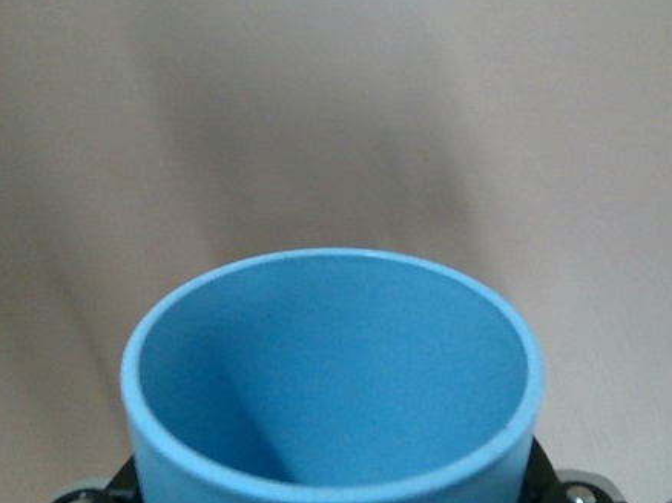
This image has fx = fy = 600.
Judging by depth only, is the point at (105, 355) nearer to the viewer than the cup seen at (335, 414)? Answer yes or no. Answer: no
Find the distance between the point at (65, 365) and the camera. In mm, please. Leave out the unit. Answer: 285
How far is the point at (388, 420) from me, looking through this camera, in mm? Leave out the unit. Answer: 149
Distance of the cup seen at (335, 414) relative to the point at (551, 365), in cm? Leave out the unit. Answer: 12.4
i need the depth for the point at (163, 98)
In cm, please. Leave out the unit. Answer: 26.9
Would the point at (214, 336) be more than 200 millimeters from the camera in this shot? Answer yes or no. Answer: no
